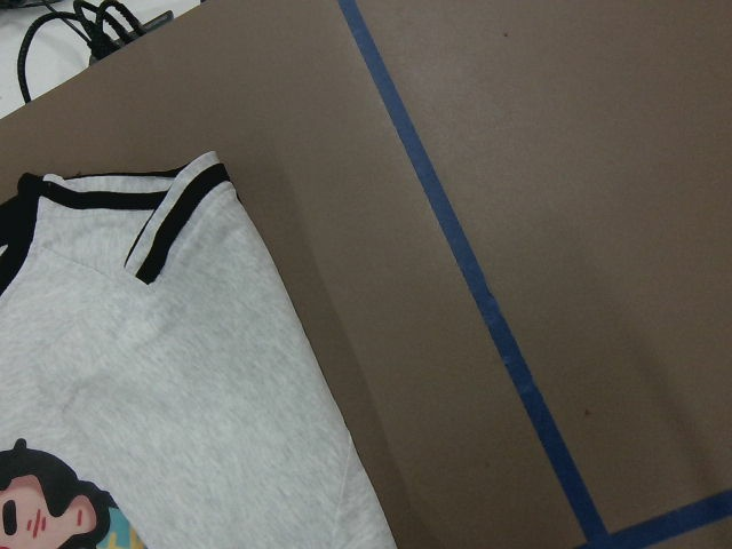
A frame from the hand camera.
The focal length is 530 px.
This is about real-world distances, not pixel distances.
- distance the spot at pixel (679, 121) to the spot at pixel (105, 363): 0.348 m
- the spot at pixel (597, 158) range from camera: 0.284 m
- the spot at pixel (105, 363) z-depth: 0.314 m
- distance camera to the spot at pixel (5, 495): 0.322 m
